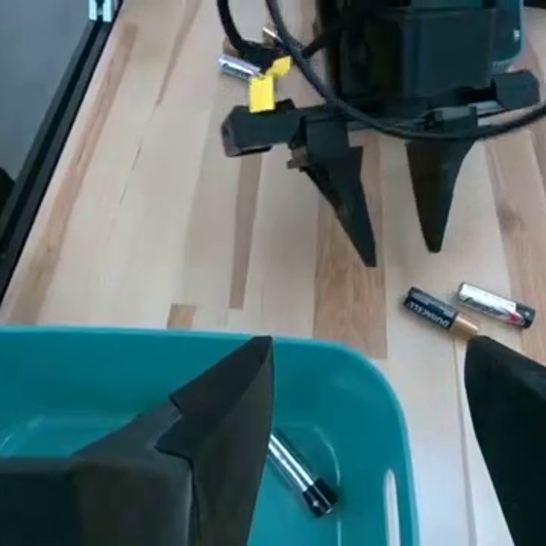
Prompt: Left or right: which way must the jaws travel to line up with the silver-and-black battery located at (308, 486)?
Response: Left.

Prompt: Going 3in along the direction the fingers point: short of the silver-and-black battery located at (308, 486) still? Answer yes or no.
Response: Yes.

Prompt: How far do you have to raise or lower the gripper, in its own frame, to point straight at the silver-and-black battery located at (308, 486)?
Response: Down by 5.1in.

